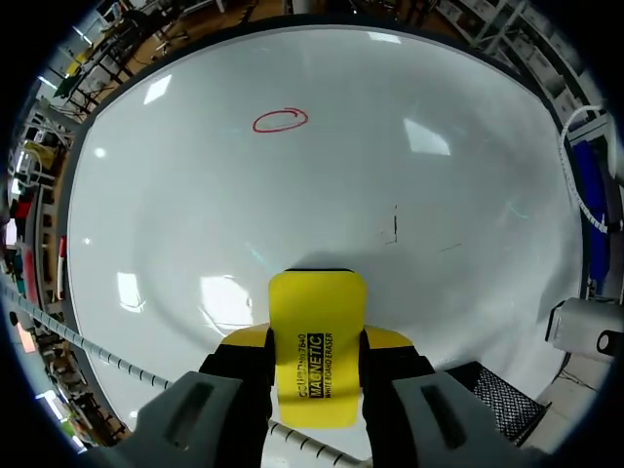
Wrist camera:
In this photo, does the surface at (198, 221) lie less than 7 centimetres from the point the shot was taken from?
Nope

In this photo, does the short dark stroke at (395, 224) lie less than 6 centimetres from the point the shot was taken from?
Nope

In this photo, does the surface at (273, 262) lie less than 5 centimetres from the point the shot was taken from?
Nope

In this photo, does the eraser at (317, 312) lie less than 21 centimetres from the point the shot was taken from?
Yep

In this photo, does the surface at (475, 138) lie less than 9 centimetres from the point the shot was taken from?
Nope

